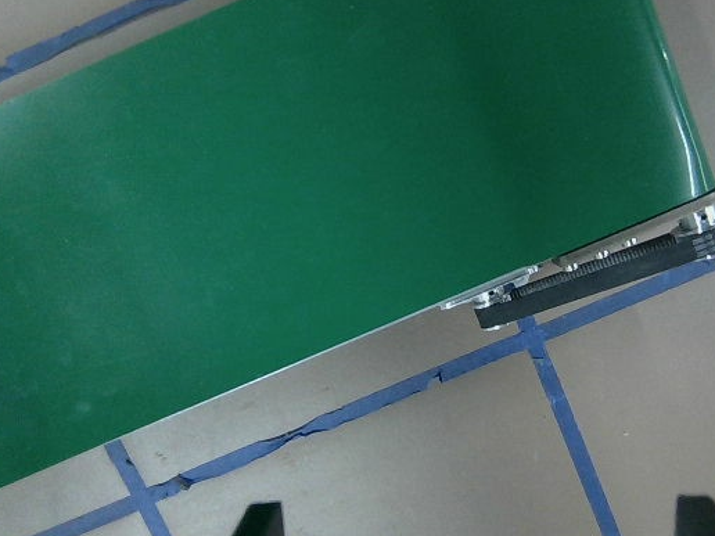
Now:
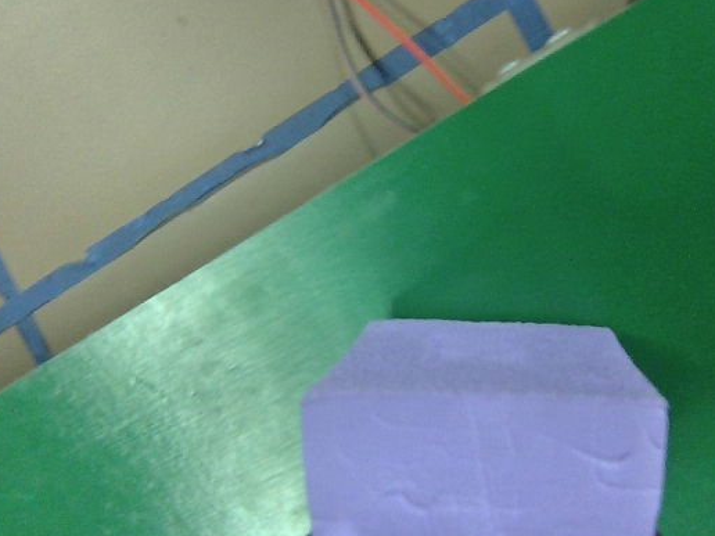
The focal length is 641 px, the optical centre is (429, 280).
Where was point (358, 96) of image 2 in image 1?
out of view
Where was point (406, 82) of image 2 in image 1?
out of view
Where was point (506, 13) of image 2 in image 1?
out of view
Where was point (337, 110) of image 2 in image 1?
out of view
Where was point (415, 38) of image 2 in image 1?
out of view
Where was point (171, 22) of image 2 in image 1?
out of view
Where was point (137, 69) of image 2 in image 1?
out of view
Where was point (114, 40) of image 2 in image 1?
out of view
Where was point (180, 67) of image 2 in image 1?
out of view
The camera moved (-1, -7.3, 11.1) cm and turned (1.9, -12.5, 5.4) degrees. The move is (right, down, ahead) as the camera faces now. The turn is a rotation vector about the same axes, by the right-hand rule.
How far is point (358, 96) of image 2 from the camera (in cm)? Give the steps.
Match in image 1: out of view, so can't triangulate
Depth ≈ 23.6 cm
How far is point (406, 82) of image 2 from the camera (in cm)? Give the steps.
Match in image 1: out of view, so can't triangulate
Depth ≈ 23.3 cm
